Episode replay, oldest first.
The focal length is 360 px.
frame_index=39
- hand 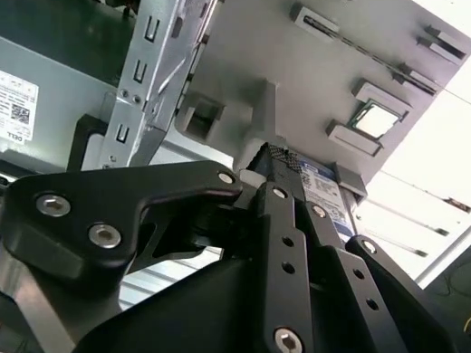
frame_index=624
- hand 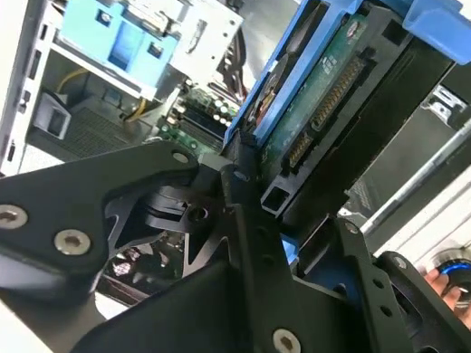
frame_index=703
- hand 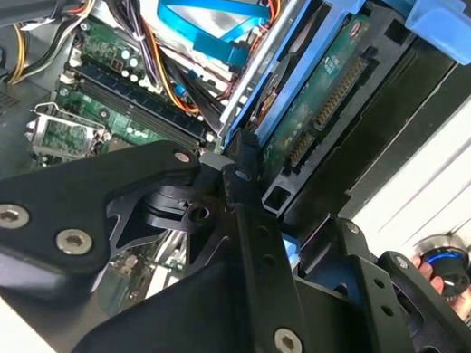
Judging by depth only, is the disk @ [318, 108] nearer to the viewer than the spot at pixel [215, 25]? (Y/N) Y
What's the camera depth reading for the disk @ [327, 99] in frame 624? 111 millimetres
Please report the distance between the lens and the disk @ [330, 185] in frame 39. 348 millimetres
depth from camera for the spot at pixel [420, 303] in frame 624 101 millimetres
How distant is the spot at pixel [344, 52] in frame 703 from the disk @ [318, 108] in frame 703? 19 millimetres
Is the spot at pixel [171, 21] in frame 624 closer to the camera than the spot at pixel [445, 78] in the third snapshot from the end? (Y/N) Y
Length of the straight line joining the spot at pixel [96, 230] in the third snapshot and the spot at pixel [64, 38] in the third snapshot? 329 millimetres
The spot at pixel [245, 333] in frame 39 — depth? 68 millimetres
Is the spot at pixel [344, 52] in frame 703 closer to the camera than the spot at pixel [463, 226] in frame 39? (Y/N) Y
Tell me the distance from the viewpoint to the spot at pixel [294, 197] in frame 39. 131 millimetres
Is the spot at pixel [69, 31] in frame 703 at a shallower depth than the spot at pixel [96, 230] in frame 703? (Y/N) N
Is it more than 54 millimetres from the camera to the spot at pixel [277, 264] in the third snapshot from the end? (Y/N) Y
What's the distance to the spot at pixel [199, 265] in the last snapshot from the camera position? 98 millimetres
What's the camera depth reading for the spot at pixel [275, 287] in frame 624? 73 millimetres
